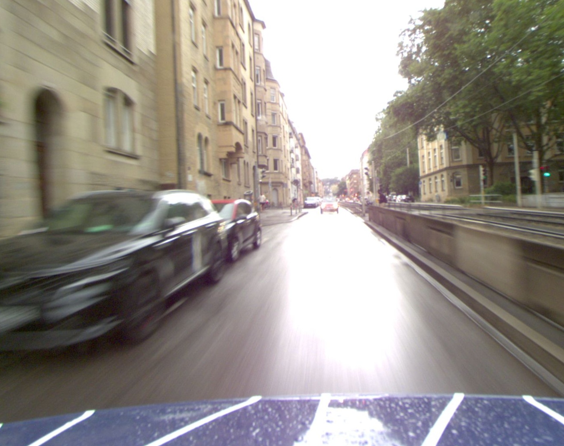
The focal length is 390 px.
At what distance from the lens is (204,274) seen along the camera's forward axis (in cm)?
677

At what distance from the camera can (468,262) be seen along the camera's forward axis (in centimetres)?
570

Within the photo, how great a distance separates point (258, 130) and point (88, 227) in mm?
32326

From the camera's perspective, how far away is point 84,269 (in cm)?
417

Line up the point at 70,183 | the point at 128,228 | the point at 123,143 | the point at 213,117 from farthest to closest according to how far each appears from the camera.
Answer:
1. the point at 213,117
2. the point at 123,143
3. the point at 70,183
4. the point at 128,228

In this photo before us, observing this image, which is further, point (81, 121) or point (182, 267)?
point (81, 121)

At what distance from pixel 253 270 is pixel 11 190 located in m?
5.27

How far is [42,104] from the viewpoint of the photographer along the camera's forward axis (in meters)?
10.4

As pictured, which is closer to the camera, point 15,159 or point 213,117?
point 15,159

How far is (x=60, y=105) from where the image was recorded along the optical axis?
10487mm

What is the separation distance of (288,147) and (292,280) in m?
58.2

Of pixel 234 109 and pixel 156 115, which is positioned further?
pixel 234 109

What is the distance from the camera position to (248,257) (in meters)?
10.9

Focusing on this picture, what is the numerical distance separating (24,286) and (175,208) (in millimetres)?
2496

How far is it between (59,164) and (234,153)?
14.8 metres

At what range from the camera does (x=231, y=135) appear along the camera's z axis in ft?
80.2

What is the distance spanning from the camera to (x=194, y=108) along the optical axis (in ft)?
66.2

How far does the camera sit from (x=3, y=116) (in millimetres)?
8411

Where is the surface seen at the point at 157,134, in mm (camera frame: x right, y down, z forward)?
(-5653, -4135, 18886)

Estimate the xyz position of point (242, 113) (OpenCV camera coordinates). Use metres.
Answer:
(-2.58, -7.54, 26.97)

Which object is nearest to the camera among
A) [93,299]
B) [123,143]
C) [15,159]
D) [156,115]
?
[93,299]

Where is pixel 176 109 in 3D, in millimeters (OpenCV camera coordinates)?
(-4817, -5339, 18793)

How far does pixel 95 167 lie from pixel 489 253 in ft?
35.3
